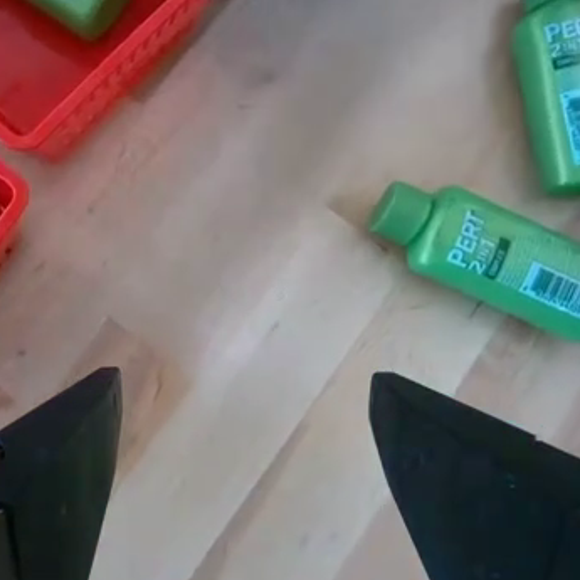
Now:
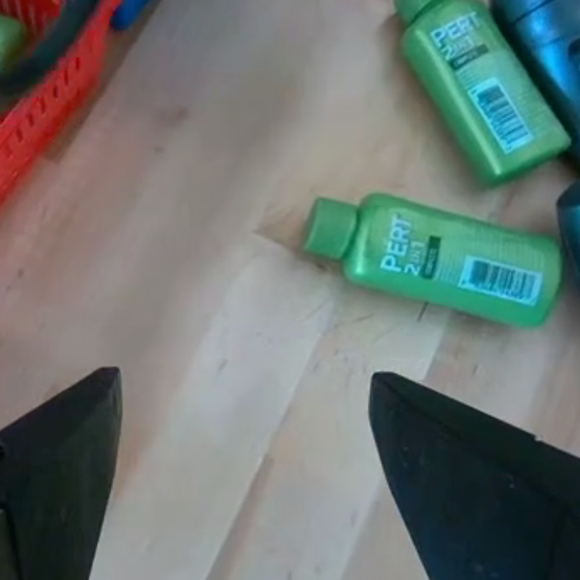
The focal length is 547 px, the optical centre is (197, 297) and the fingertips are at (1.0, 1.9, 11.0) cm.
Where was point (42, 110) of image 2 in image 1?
[143, 50]
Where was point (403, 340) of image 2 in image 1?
[452, 334]
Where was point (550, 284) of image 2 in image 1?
out of view
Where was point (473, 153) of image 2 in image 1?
[545, 160]
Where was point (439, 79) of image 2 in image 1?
[538, 76]
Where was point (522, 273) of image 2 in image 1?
out of view
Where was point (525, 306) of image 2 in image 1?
out of view
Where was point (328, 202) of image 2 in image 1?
[405, 187]
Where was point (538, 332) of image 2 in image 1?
out of view
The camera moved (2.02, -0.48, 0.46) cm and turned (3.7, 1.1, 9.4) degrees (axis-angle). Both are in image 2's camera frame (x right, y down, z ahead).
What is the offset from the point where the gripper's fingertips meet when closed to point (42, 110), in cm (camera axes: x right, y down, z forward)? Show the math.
Same point in image 1: (143, 50)
Lens distortion: small
Without the rotation = (143, 50) rotated by (-3.7, -1.1, -9.4) degrees = (98, 103)
Disparity in x = 98 - 42 = 56 px
Pixels from centre = 98 - 197 = -99 px
Depth = (focal length * move right - pixels from centre * move ahead) / disparity = (547 * 2.02 - (-99) * 0.46) / 56 = (1104.94 - (-45.54)) / 56 = 1150.48 / 56 = 20.5 cm
Right of the camera = (x - centre x) * depth / focal length = (42 - 197) * 20.5 / 547 = -5.8 cm
Down from the camera = (y - centre y) * depth / focal length = (110 - 297) * 20.5 / 547 = -7.0 cm
From the fingertips = (right, down, depth) - fingertips = (-5.8, -7.0, 20.5) - (1.0, 1.9, 11.0) = (-6.8, -8.9, 9.5) cm
Would closing now pinch that exact spot? no
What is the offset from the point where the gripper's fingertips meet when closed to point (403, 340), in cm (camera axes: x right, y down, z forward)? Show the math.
Same point in image 1: (452, 334)
Lens distortion: small
Without the rotation = (452, 334) rotated by (-3.7, -1.1, -9.4) degrees = (446, 328)
Disparity in x = 446 - 403 = 43 px
Pixels from centre = 446 - 197 = 249 px
Depth = (focal length * move right - pixels from centre * move ahead) / disparity = (547 * 2.02 - 249 * 0.46) / 43 = (1104.94 - 114.54) / 43 = 990.4 / 43 = 23.0 cm
Right of the camera = (x - centre x) * depth / focal length = (403 - 197) * 23.0 / 547 = 8.7 cm
Down from the camera = (y - centre y) * depth / focal length = (340 - 297) * 23.0 / 547 = 1.8 cm
From the fingertips = (right, down, depth) - fingertips = (8.7, 1.8, 23.0) - (1.0, 1.9, 11.0) = (7.7, -0.1, 12.0) cm
Would closing now pinch that exact spot? no
